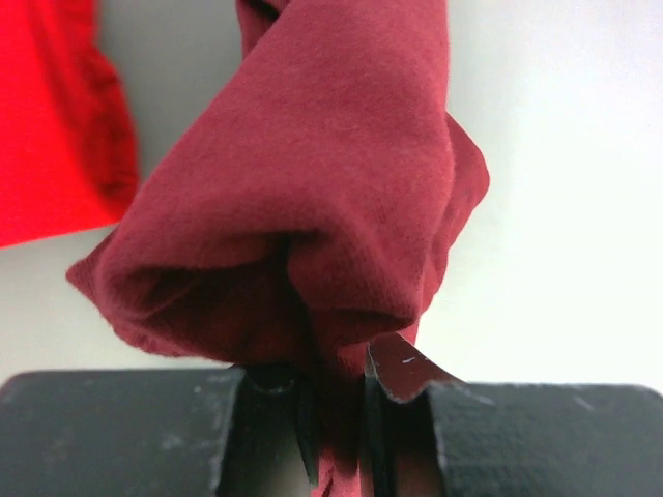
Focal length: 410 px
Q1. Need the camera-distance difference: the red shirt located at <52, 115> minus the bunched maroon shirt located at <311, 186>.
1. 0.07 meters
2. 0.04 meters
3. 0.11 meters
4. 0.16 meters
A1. 3

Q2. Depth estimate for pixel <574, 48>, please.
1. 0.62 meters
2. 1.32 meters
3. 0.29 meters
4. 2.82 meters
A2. 3

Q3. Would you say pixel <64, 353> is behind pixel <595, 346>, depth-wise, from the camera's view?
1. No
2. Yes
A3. 1

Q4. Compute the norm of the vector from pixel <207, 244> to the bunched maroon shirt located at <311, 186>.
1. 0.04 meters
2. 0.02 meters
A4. 2

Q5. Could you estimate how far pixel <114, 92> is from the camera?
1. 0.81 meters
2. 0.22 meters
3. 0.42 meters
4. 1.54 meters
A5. 2

